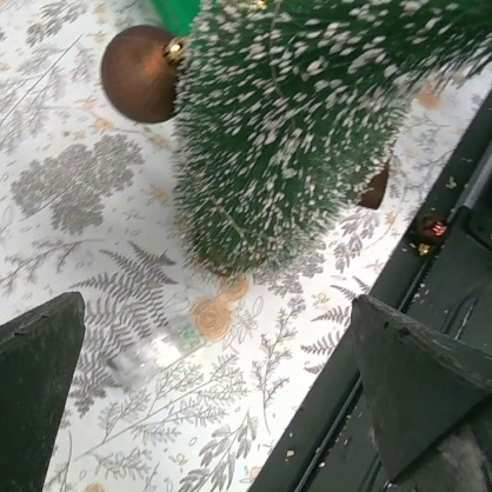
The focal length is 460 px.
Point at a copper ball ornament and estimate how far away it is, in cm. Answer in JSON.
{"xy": [141, 57], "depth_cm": 22.3}
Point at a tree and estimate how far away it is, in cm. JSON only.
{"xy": [308, 57], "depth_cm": 15.7}
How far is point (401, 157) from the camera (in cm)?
54.1
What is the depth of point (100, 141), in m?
0.464
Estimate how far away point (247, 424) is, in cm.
40.3
